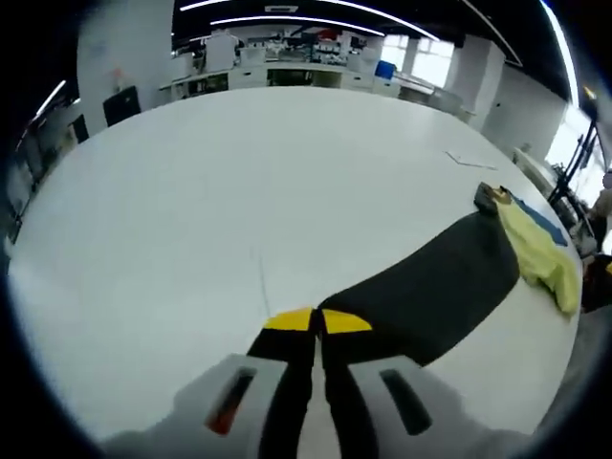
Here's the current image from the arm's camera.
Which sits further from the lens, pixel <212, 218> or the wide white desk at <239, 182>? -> The wide white desk at <239, 182>
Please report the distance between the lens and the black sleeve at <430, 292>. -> Roughly 160 millimeters
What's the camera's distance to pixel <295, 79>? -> Roughly 2453 millimeters
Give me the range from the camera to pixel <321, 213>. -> Roughly 216 millimeters
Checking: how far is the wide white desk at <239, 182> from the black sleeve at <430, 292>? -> Roughly 249 millimeters
